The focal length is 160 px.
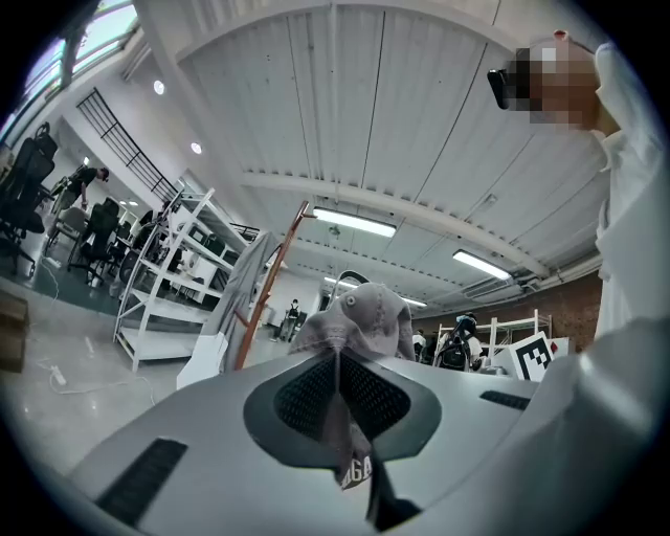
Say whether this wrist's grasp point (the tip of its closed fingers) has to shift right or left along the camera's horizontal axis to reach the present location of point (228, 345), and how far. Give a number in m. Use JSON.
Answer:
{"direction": "left", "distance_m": 0.444}

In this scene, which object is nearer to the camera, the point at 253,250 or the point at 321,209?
the point at 253,250

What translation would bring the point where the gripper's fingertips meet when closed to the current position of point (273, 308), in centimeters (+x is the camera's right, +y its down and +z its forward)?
(-214.7, 136.1, 510.2)

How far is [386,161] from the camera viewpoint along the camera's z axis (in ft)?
5.085

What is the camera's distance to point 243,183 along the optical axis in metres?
2.239

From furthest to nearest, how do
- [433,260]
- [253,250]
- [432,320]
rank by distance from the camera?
[432,320] → [433,260] → [253,250]

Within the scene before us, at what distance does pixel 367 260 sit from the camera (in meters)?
3.845

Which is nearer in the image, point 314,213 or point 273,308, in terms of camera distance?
point 314,213

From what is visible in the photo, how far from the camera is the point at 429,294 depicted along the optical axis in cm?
463.6

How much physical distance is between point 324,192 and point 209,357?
7.080 ft

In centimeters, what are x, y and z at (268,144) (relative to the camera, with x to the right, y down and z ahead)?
(-88.6, -163.7, 170.1)

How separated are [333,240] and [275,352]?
350.5 centimetres

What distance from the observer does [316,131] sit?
142.5cm

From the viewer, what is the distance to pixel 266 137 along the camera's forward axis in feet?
5.244

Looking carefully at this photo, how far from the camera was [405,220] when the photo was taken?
90.05 inches

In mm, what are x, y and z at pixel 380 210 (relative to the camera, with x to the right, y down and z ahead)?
(689, -867, 2281)

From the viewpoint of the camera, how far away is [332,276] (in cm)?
514.9

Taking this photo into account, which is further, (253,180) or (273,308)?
(273,308)

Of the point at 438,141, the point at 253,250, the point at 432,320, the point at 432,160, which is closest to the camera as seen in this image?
the point at 253,250

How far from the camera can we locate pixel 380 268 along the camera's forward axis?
403.6 cm

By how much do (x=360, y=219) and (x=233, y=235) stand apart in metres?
1.813

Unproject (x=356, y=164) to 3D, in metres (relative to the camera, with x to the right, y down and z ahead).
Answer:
(0.257, -1.250, 1.711)

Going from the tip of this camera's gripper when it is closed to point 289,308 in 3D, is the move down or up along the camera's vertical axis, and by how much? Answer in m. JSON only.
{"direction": "down", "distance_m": 1.322}

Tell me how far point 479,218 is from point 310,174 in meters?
2.485

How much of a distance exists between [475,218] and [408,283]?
2.863 m

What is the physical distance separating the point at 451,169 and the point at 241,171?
308.0cm

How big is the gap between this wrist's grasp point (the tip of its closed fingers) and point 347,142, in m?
1.982
